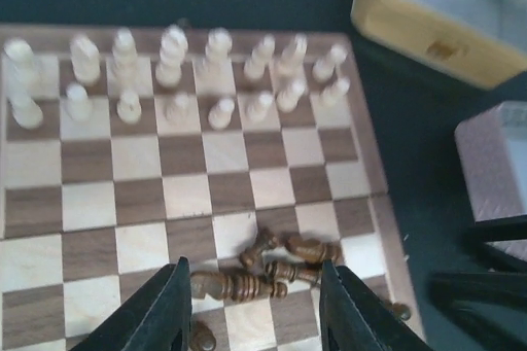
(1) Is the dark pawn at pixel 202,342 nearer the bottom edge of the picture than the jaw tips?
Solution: Yes.
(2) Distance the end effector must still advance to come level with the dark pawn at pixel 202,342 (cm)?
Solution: Still 8.9 cm.
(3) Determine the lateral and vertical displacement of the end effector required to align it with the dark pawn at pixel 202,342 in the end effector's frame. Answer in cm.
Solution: The gripper should go 3.3 cm to the left and 13.2 cm down.
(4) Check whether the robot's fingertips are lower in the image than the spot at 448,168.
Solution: Yes.
